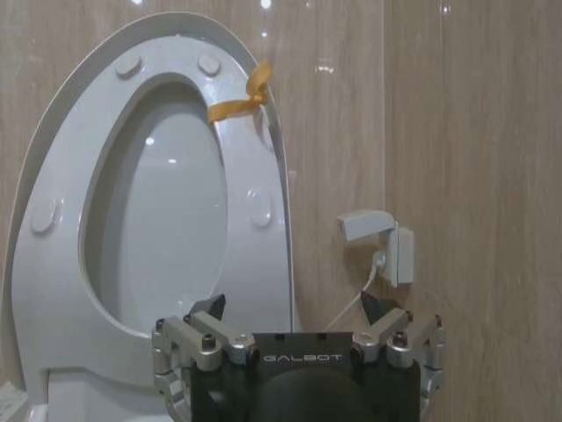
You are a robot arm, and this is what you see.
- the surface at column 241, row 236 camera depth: 38.5 centimetres
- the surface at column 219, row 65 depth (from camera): 45.4 centimetres
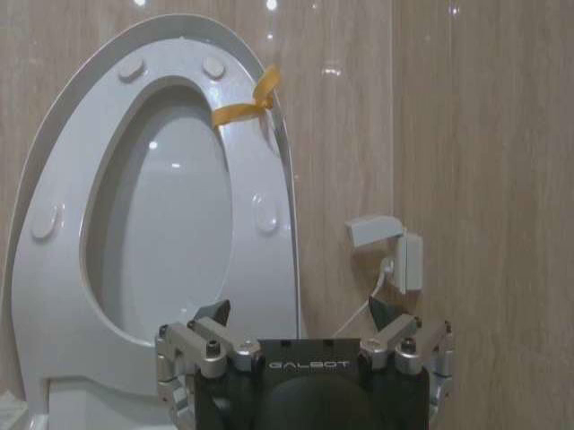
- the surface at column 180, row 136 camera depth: 47.5 centimetres
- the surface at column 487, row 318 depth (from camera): 40.9 centimetres
